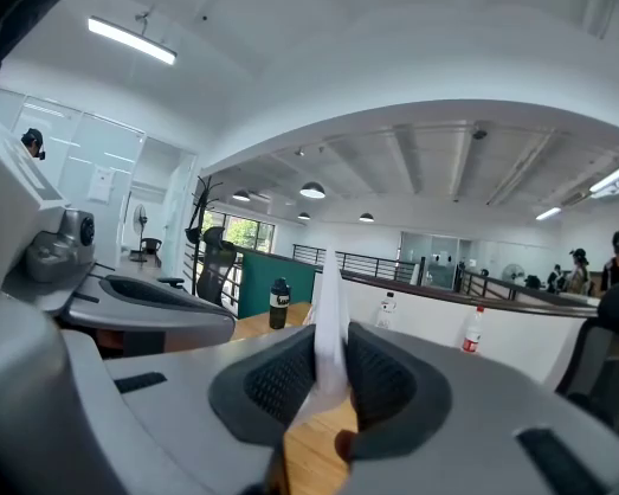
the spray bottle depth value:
no spray bottle in view
